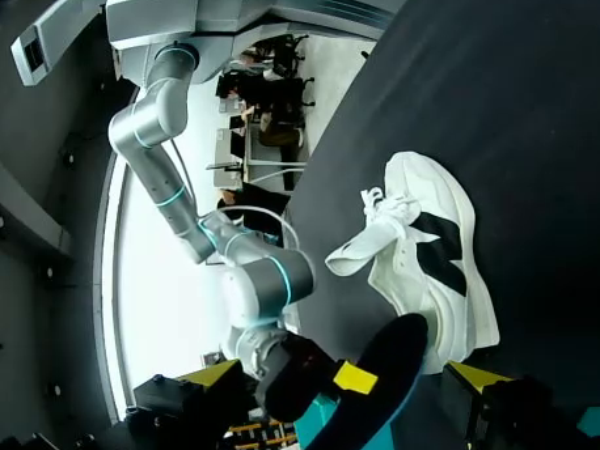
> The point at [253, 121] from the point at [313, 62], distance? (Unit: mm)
Around 1160 mm, point to point.
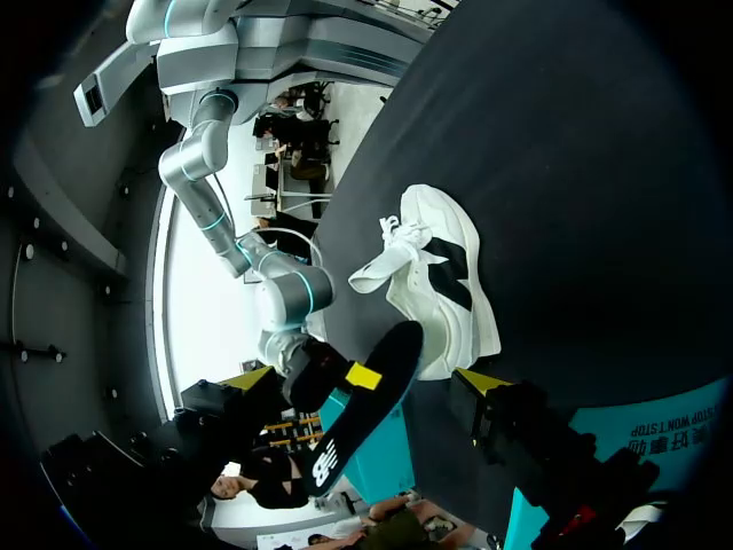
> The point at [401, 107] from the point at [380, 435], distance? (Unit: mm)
Around 730 mm, point to point.
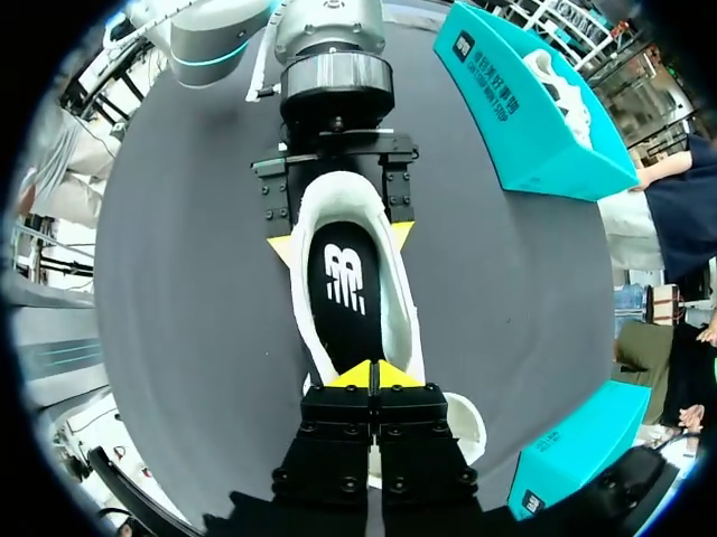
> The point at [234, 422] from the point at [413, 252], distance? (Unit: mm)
Around 282 mm, point to point.
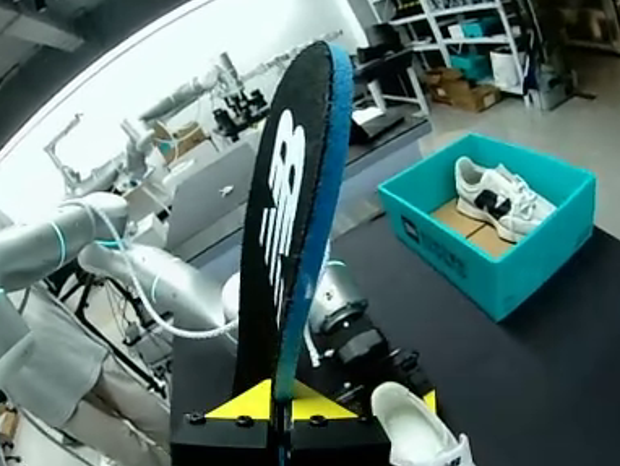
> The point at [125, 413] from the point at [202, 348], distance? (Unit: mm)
Around 477 mm, point to point.
